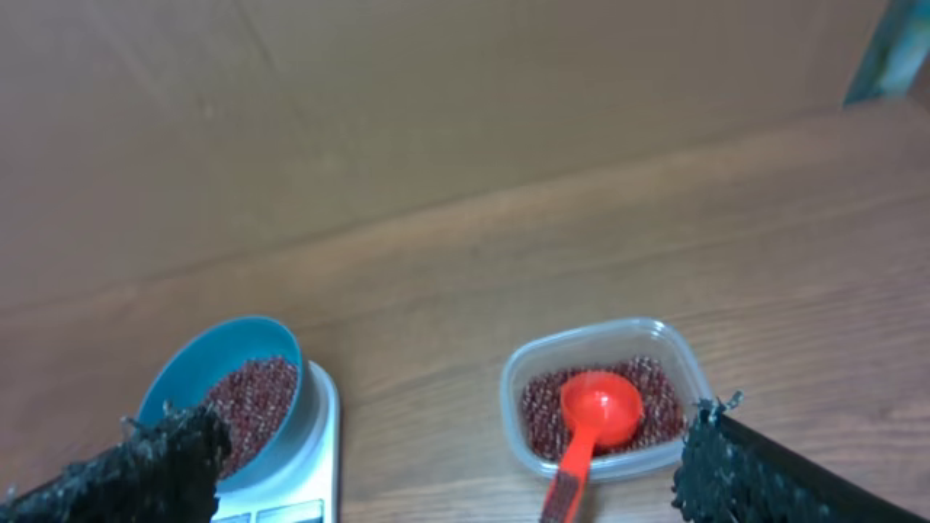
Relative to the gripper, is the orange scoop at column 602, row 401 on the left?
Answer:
No.
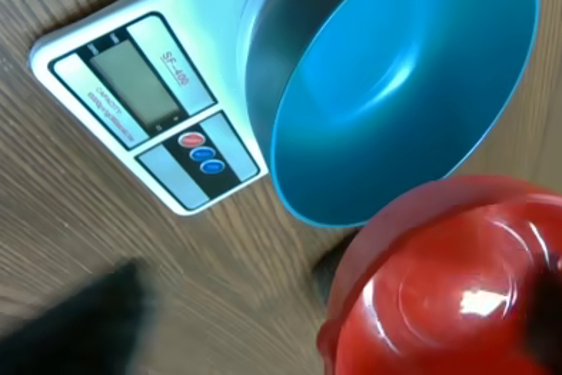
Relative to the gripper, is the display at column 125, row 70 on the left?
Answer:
Yes.
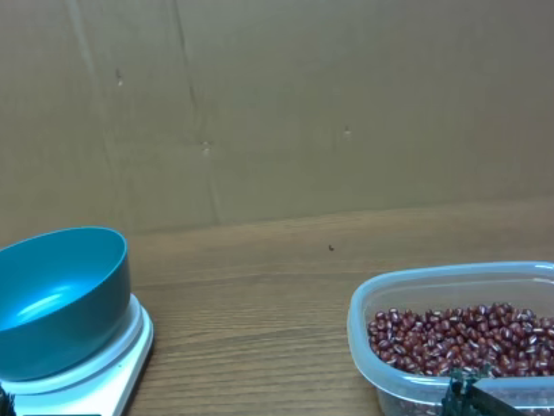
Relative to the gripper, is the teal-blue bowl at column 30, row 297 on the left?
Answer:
Yes.
